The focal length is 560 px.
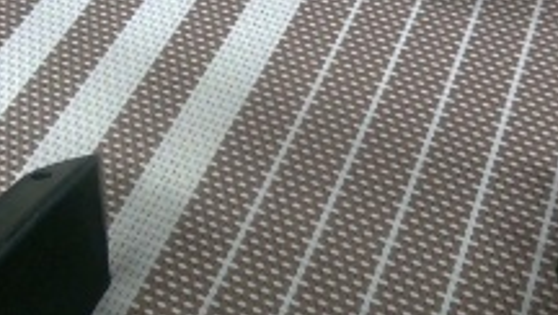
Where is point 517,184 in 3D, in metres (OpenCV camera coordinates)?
(0.046, 0.005, 0.108)

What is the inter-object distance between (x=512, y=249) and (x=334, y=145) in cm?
3.8

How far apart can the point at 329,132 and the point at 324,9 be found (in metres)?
0.033

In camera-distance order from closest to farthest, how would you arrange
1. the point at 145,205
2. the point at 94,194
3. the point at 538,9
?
1. the point at 94,194
2. the point at 145,205
3. the point at 538,9

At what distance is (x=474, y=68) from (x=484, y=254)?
0.136 feet

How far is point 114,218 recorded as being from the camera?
10.6cm

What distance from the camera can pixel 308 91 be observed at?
118 millimetres

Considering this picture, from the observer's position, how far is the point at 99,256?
0.094m

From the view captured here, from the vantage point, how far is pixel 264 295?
0.099 metres

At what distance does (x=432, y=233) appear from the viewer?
103 millimetres

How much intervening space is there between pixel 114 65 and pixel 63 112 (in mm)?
15

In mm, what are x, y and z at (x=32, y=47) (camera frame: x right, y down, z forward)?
(-55, -25, 125)

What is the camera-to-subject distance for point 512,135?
4.44 inches

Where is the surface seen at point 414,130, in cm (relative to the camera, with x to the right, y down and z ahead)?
(2.7, -0.5, 11.4)

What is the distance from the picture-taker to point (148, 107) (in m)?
0.117

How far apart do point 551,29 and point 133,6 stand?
9.5cm

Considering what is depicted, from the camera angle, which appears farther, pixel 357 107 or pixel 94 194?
pixel 357 107

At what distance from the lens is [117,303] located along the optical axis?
9.8 centimetres

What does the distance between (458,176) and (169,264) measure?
2.25 inches

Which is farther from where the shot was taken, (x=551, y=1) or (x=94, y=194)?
(x=551, y=1)

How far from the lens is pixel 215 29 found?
0.127 meters

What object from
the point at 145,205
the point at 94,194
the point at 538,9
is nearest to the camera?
the point at 94,194
